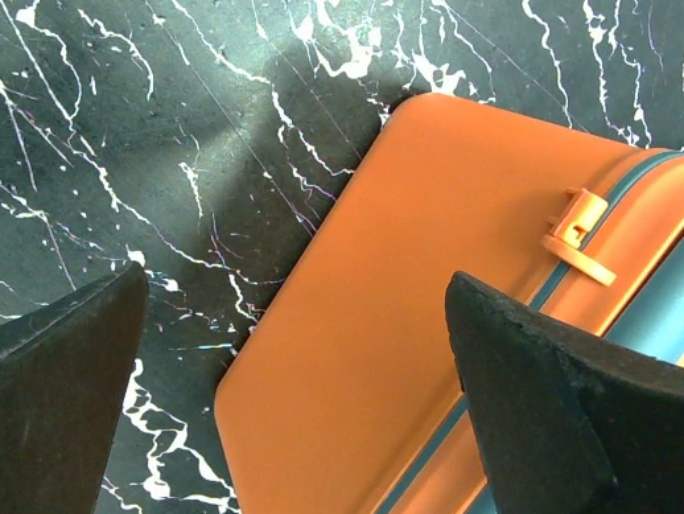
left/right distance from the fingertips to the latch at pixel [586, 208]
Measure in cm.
7.9 centimeters to the right

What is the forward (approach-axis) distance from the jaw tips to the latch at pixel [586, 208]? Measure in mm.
about 9 millimeters

